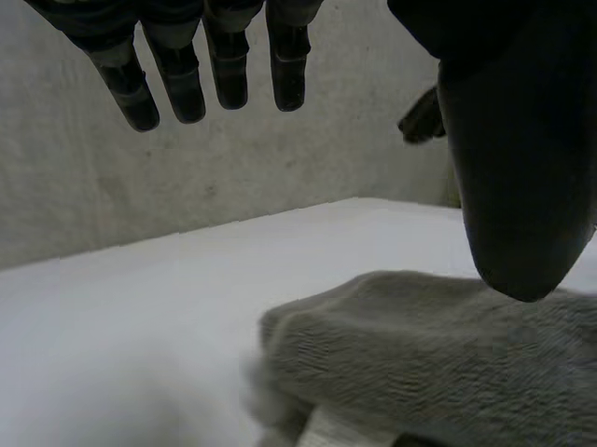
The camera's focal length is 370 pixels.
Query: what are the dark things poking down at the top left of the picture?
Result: black robot fingers
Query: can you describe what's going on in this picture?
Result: a black robot hand is reaching in from the top of the frame, with its fingers pointing down over a white surface. a soft grey cloth lies bunched up on the surface, a bit blurry in places. behind it all is a plain grey wall.
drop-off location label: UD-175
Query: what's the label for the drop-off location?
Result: the drop-off location is labelled UD-175.
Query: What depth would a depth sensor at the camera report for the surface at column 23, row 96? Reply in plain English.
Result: It's 529 millimetres away.
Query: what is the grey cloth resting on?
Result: a white surface
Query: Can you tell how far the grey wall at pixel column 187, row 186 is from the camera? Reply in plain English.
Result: The grey wall at pixel column 187, row 186 sits about 708 millimetres away.
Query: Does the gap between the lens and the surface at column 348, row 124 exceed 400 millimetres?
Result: Yes
